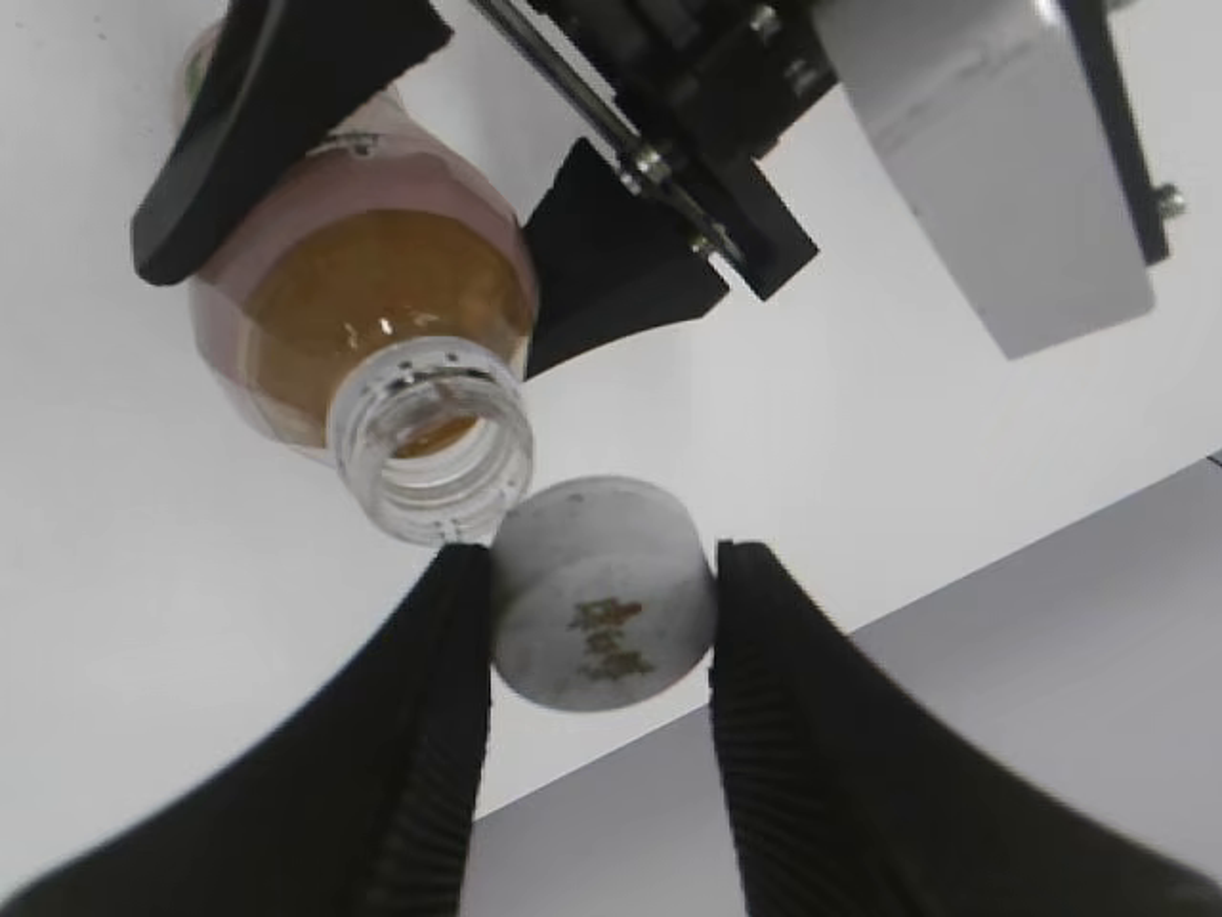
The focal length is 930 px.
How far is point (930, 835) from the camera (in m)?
0.063
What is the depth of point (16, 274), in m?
0.299
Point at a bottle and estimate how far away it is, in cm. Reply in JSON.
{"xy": [363, 314], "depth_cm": 15.0}
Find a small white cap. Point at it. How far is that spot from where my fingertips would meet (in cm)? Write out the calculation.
Where the fingertips would meet: at (606, 619), depth ~ 12.1 cm
Small white cap: at (604, 593), depth ~ 10.1 cm
Ahead = object depth - fingertip depth = 10.1 - 12.1 = -2.0 cm
Right of the fingertips ~ 0.0 cm
Down from the fingertips ~ -0.7 cm
Distance = sqrt(ahead**2 + right**2 + down**2) = sqrt((-2.0)**2 + 0.0**2 + (-0.7)**2) = 2.1 cm
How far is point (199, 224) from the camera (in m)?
0.158
